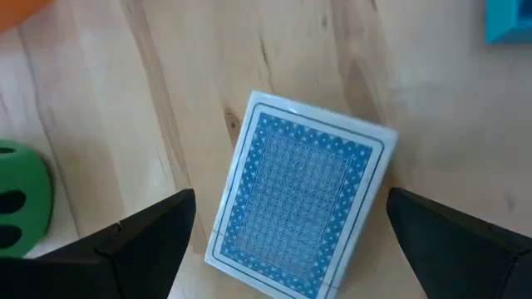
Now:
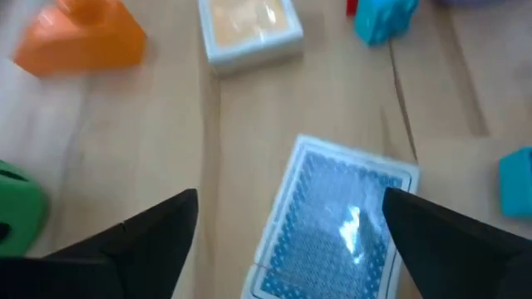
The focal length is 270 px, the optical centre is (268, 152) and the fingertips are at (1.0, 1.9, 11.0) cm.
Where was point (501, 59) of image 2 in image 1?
out of view
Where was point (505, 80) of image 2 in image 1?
out of view
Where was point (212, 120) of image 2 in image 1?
[146, 45]
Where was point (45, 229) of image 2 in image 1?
[57, 189]
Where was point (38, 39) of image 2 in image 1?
out of view
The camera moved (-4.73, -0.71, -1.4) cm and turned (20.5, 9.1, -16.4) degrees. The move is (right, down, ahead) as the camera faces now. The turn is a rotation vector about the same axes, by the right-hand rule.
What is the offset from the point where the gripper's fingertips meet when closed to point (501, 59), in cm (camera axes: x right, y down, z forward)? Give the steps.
Same point in image 1: out of view, so can't triangulate
Estimated depth ≈ 16.6 cm
Right of the camera ≈ 14.5 cm
Down from the camera ≈ -5.8 cm
From the fingertips = (right, down, depth) − fingertips = (14.5, -5.8, 16.6) − (1.0, 1.9, 11.0) = (13.5, -7.7, 5.6) cm
Is that point where the fingertips would close? no
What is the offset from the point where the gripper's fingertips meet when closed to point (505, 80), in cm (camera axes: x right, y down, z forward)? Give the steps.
Same point in image 1: out of view, so can't triangulate
Estimated depth ≈ 16.1 cm
Right of the camera ≈ 14.3 cm
Down from the camera ≈ -4.3 cm
From the fingertips = (right, down, depth) − fingertips = (14.3, -4.3, 16.1) − (1.0, 1.9, 11.0) = (13.3, -6.2, 5.1) cm
Is that point where the fingertips would close? no
